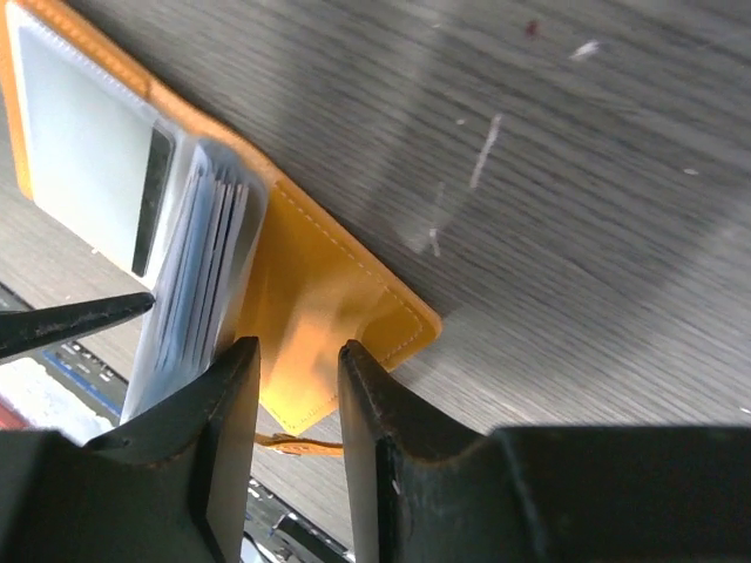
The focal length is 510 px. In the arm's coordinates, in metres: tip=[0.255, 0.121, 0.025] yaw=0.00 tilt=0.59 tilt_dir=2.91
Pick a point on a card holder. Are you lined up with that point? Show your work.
Card holder: at (320, 296)
Spot straight below the gripper: (316, 325)
Gap right in the image ≈ 0.001 m
Gap up in the image ≈ 0.012 m
Image right, in the arm's axes = (cos(yaw), sin(yaw)) = (cos(0.00), sin(0.00)) = (1.000, 0.000)
Image up, in the arm's axes = (-sin(yaw), cos(yaw)) = (0.000, 1.000)
Move = gap right * image right + gap up * image up = 0.001 * (1.000, 0.000) + 0.012 * (0.000, 1.000) = (0.001, 0.012) m
Target = tip + move = (0.255, 0.121) + (0.001, 0.012) = (0.256, 0.133) m
Distance to move = sqrt(0.001^2 + 0.012^2) = 0.012 m
Lined up (within 0.02 m)? 0.012 < 0.02, so yes
